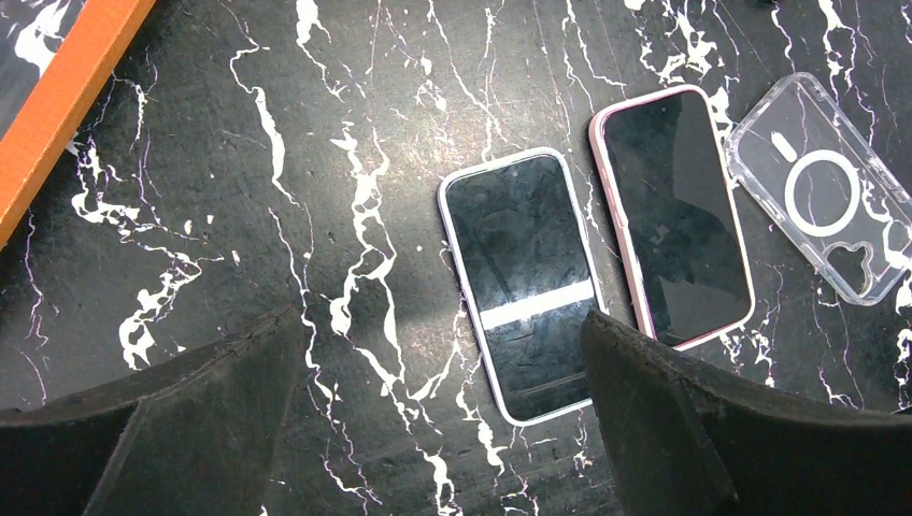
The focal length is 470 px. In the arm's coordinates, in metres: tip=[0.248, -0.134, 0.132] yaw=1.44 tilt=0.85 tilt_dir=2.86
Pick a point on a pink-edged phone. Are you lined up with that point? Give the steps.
Pink-edged phone: at (672, 215)
Going straight down, the gripper lands at: (407, 285)
Error right in the picture ≈ 0.156 m
Error up in the picture ≈ 0.042 m
Picture right, in the arm's axes = (cos(yaw), sin(yaw)) = (cos(1.44), sin(1.44)) = (0.130, 0.991)
Picture up, in the arm's axes = (-sin(yaw), cos(yaw)) = (-0.991, 0.130)
Move = error right × picture right + error up × picture up = 0.156 × (0.130, 0.991) + 0.042 × (-0.991, 0.130) = (-0.021, 0.160) m
Target = tip + move = (0.248, -0.134) + (-0.021, 0.160) = (0.227, 0.026) m
Distance to move = √((-0.021)² + 0.160²) = 0.161 m
Lined up (within 0.02 m)? 0.161 ≥ 0.02, so no
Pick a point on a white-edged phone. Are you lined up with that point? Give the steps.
White-edged phone: at (523, 280)
Going straight down, the gripper lands at: (407, 285)
Error right in the picture ≈ 0.065 m
Error up in the picture ≈ 0.004 m
Picture right, in the arm's axes = (cos(yaw), sin(yaw)) = (cos(1.44), sin(1.44)) = (0.130, 0.991)
Picture up, in the arm's axes = (-sin(yaw), cos(yaw)) = (-0.991, 0.130)
Move = error right × picture right + error up × picture up = 0.065 × (0.130, 0.991) + 0.004 × (-0.991, 0.130) = (0.004, 0.065) m
Target = tip + move = (0.248, -0.134) + (0.004, 0.065) = (0.252, -0.069) m
Distance to move = √(0.004² + 0.065²) = 0.065 m
Lined up (within 0.02 m)? 0.065 ≥ 0.02, so no
